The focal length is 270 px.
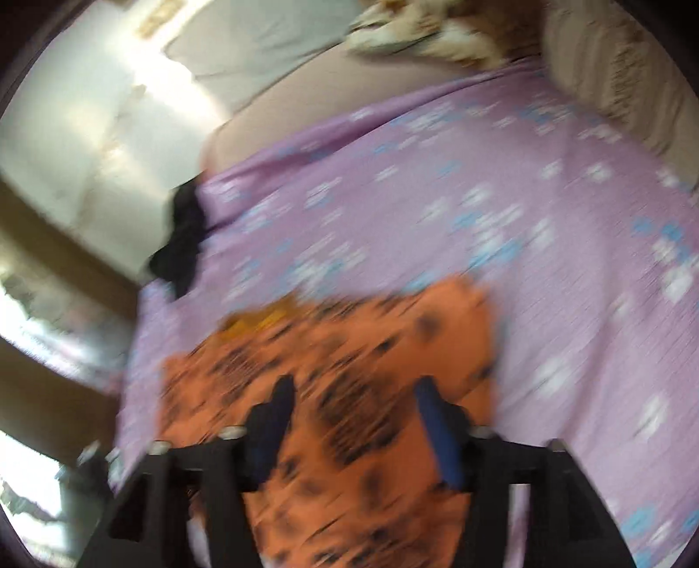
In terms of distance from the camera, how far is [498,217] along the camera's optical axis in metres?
0.230

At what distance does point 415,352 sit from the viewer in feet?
0.607

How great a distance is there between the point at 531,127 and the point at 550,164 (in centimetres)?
9.3

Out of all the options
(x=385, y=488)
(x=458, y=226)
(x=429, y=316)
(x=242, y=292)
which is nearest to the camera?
(x=385, y=488)

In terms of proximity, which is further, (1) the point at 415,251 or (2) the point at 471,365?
(1) the point at 415,251

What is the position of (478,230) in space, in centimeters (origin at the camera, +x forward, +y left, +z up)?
(23.7, -12.4, 5.4)

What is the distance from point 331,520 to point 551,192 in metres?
0.347

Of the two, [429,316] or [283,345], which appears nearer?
[429,316]

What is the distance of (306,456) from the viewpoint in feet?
0.599

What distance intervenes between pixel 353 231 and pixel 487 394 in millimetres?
254

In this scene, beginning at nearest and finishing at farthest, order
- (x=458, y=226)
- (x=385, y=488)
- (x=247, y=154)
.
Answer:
1. (x=385, y=488)
2. (x=458, y=226)
3. (x=247, y=154)

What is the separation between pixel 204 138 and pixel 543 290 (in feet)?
3.178

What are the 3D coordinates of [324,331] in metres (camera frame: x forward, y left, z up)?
(0.251, 0.023, -0.045)

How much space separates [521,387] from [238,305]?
39.8 cm

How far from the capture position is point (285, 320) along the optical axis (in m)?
0.297

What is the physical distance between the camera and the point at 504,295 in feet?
0.626

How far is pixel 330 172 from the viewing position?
45.1 centimetres

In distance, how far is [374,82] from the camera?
0.402 m

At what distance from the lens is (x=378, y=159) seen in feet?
1.316

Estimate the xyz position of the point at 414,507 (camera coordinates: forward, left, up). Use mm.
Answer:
(121, -40, -137)

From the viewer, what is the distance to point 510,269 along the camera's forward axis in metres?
0.198

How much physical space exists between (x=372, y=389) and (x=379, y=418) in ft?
0.076
